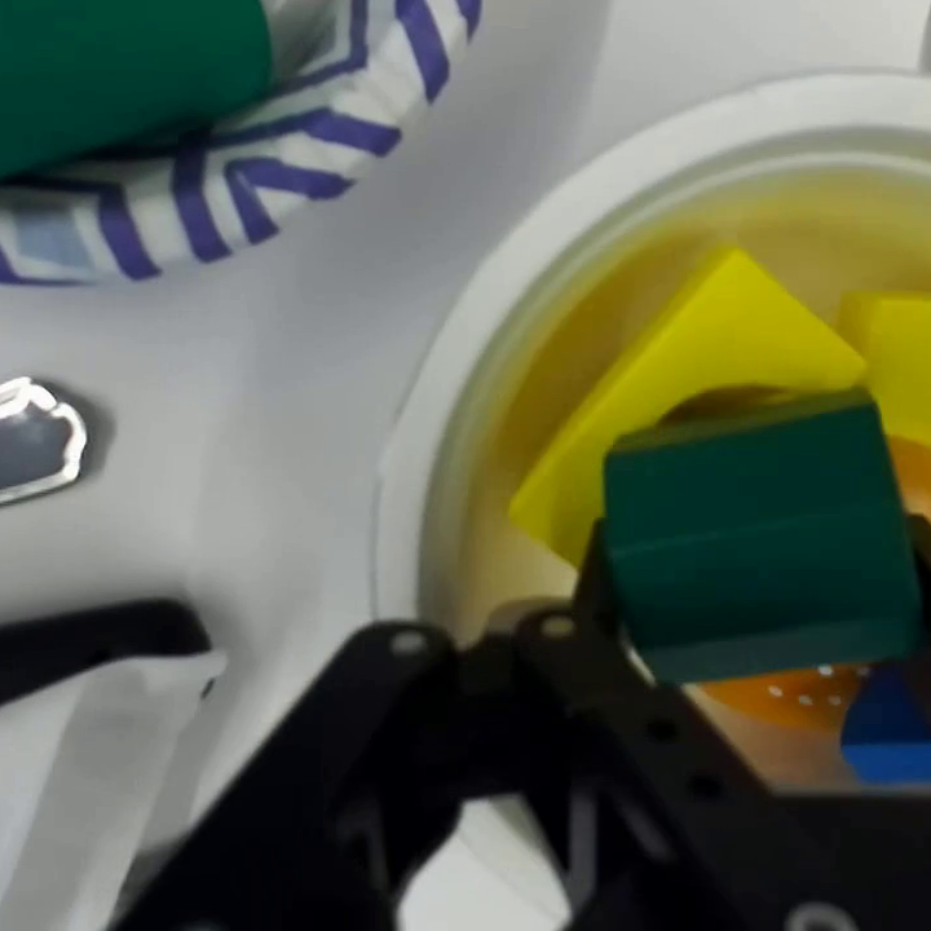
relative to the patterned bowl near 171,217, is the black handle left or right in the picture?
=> Left
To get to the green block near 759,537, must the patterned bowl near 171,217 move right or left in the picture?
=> Right
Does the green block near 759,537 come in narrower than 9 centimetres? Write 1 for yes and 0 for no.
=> 1
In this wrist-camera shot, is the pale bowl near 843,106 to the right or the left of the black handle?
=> Right
